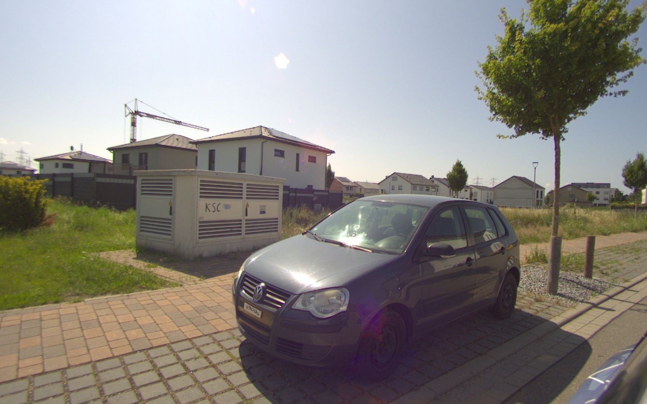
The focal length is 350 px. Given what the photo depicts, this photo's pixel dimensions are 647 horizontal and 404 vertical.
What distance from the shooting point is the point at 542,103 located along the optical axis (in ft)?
21.4

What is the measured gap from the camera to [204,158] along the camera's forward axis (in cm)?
3501

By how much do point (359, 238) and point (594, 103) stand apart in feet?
18.0

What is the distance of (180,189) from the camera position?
7.12 metres

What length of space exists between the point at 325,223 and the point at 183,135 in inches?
1818

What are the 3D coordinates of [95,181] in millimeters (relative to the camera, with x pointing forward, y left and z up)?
(16752, 10984, 926)

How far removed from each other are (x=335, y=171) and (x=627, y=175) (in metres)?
30.4

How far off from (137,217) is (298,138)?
2974cm

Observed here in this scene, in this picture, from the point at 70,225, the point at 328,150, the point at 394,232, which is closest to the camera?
the point at 394,232

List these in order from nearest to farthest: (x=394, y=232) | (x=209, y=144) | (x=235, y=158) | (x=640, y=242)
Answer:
1. (x=394, y=232)
2. (x=640, y=242)
3. (x=235, y=158)
4. (x=209, y=144)

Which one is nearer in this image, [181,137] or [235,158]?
[235,158]

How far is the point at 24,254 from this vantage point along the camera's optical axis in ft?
20.5

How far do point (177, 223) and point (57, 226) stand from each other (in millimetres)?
5780

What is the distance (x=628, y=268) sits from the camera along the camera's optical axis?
8.39m

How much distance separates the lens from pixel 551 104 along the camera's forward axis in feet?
22.1

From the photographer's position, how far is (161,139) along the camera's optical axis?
3935 cm

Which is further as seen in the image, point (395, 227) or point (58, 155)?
point (58, 155)

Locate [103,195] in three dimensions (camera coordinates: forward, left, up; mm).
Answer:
(17053, 10759, 309)

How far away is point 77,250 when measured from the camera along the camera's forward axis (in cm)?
694

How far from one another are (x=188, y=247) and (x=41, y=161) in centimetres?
7249

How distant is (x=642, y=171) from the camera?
30782mm

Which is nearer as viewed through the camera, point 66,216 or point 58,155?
point 66,216

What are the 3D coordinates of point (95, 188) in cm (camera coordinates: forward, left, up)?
(1674, 1097, 62)
